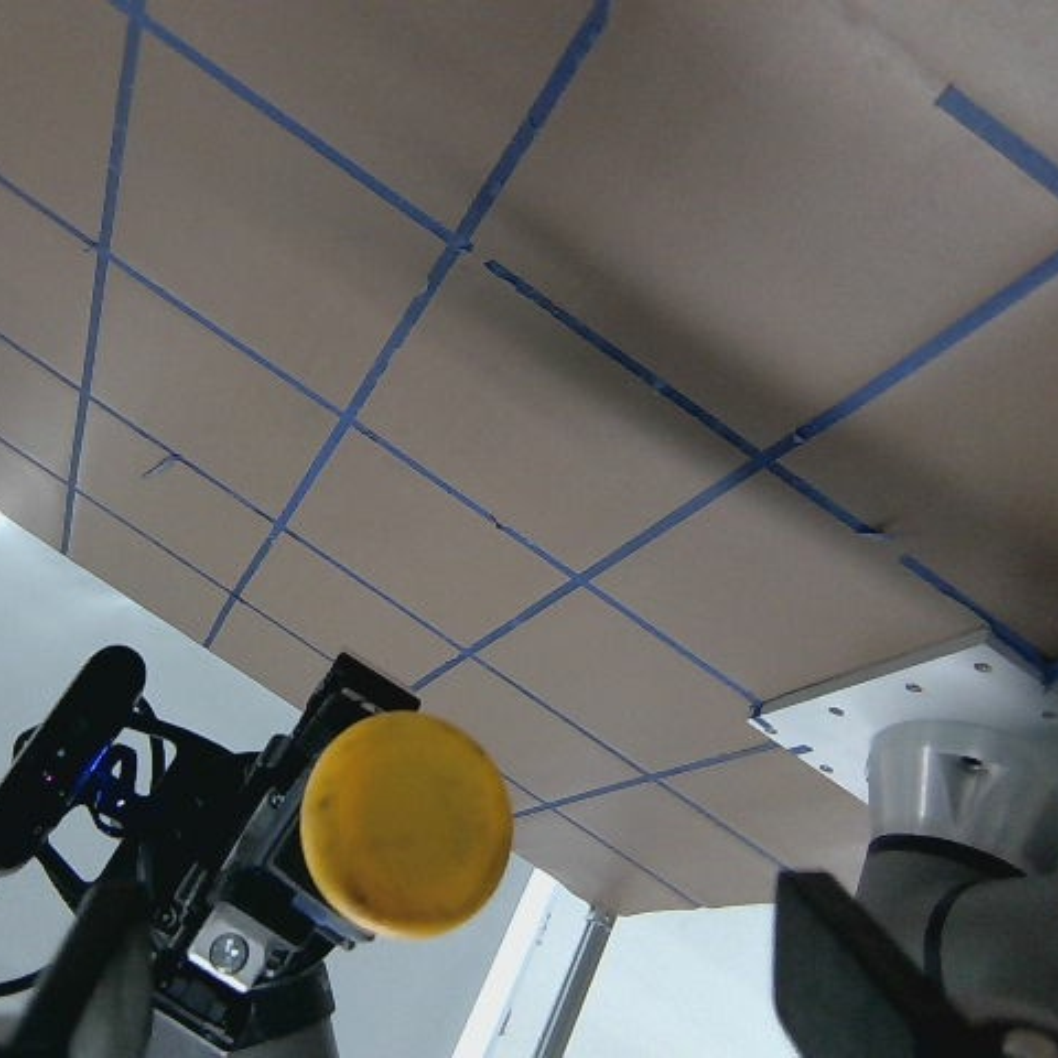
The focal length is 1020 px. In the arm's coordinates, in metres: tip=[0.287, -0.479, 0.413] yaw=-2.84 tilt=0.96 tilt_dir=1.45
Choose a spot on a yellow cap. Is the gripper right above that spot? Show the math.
Yellow cap: at (404, 823)
Where the gripper would land: (467, 883)
Error right in the image ~ -0.013 m
Error up in the image ~ 0.001 m
Image right, in the arm's axes = (cos(yaw), sin(yaw)) = (cos(-2.84), sin(-2.84)) = (-0.955, -0.297)
Image up, in the arm's axes = (-sin(yaw), cos(yaw)) = (0.297, -0.955)
Move = error right * image right + error up * image up = -0.013 * (-0.955, -0.297) + 0.001 * (0.297, -0.955) = (0.013, 0.003) m
Goal = tip + move = (0.287, -0.479) + (0.013, 0.003) = (0.300, -0.476) m
Length of the move = sqrt(0.013**2 + 0.003**2) = 0.013 m
Lined up (within 0.02 m)? 0.013 < 0.02, so yes
